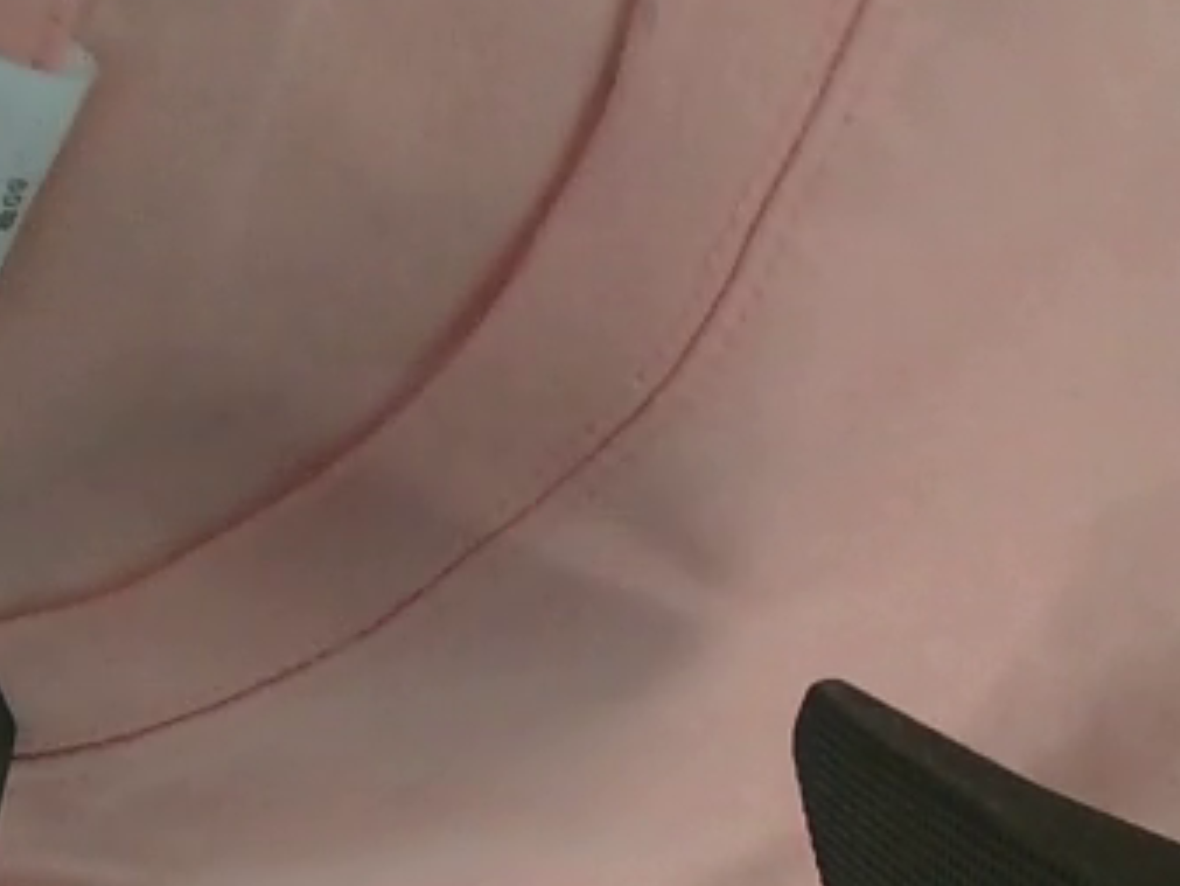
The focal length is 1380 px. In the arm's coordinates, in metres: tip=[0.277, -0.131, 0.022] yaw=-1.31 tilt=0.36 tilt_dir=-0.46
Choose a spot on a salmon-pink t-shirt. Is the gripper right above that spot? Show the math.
Salmon-pink t-shirt: pixel (716, 201)
Spot straight below the gripper: (366, 661)
Error right in the picture ~ 0.035 m
Error up in the picture ~ 0.052 m
Picture right, in the arm's axes = (cos(yaw), sin(yaw)) = (cos(-1.31), sin(-1.31)) = (0.258, -0.966)
Picture up, in the arm's axes = (-sin(yaw), cos(yaw)) = (0.966, 0.258)
Move = error right * picture right + error up * picture up = 0.035 * (0.258, -0.966) + 0.052 * (0.966, 0.258) = (0.059, -0.020) m
Goal = tip + move = (0.277, -0.131) + (0.059, -0.020) = (0.336, -0.151) m
Distance to move = sqrt(0.059**2 + (-0.020)**2) = 0.062 m
Lined up (within 0.02 m)? 0.062 >= 0.02, so no
